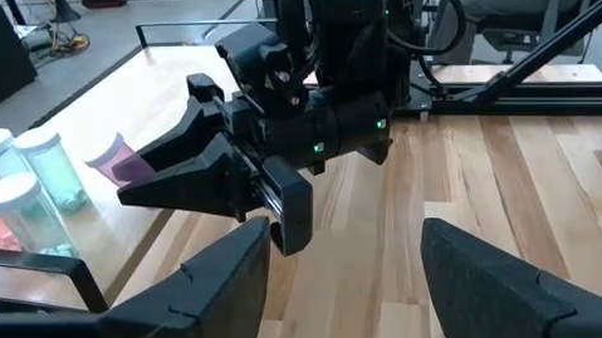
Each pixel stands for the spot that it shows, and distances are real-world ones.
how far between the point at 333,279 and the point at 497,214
20.2 cm.

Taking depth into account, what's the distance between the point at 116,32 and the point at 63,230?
418.2 cm.

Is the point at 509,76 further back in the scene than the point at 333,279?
Yes.

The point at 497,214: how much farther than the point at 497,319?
37.7 cm.

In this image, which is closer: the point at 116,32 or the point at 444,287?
The point at 444,287.

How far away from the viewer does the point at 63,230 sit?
26.2 cm.

